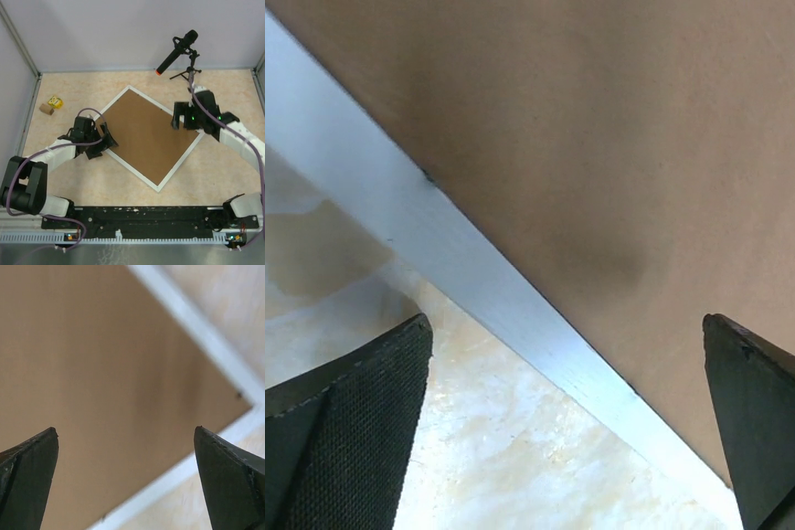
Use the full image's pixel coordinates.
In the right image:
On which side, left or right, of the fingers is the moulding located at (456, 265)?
Hmm, left.

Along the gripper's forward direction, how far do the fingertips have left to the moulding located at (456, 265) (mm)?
Still 12 mm.

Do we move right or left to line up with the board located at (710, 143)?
Right, judging by the image.

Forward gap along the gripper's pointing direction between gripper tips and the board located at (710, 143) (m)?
0.061 m ahead.

